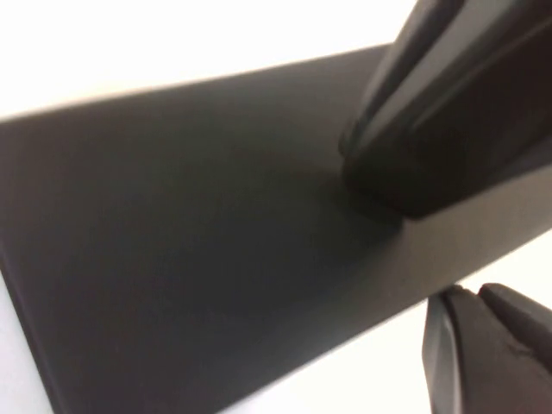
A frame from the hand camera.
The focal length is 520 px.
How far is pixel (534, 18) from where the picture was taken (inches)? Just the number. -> 2.5
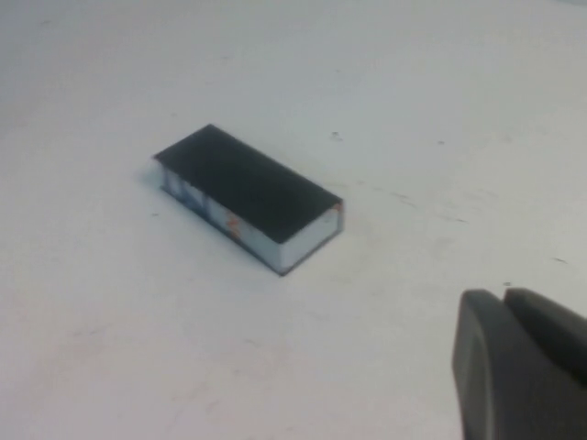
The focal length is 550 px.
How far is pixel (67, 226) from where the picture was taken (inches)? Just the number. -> 18.1
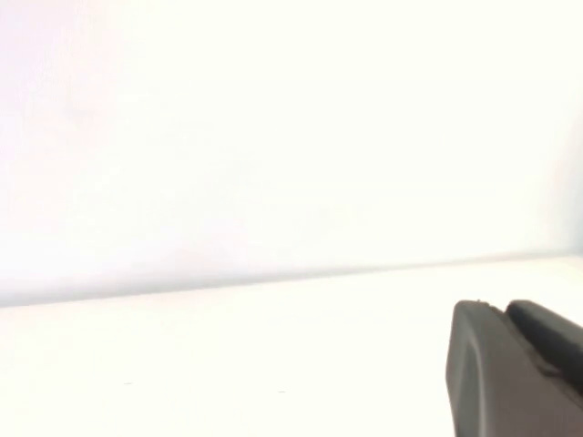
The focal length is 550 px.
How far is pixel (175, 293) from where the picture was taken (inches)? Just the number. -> 27.6
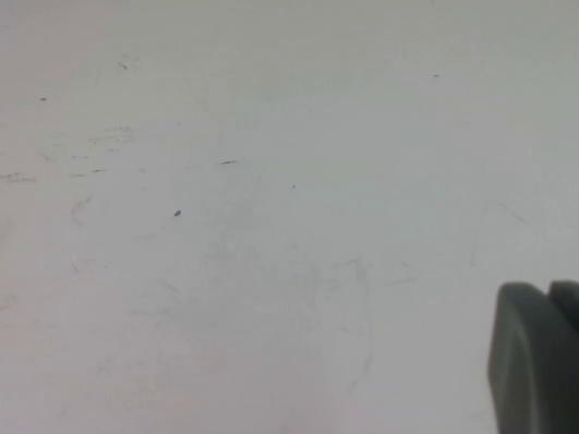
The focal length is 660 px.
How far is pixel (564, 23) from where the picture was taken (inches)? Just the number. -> 19.4
